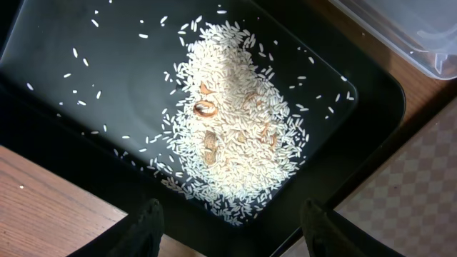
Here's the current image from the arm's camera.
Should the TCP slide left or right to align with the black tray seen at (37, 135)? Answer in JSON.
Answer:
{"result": "left"}
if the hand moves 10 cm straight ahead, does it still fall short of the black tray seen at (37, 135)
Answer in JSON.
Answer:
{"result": false}
